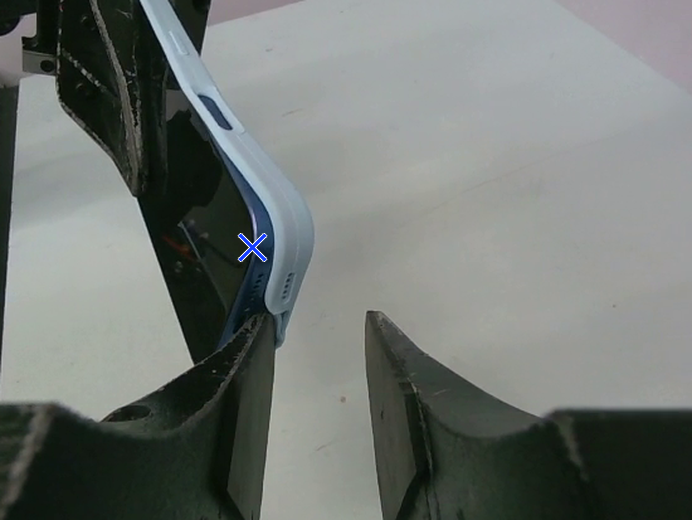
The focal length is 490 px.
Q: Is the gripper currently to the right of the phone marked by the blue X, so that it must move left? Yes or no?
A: Yes
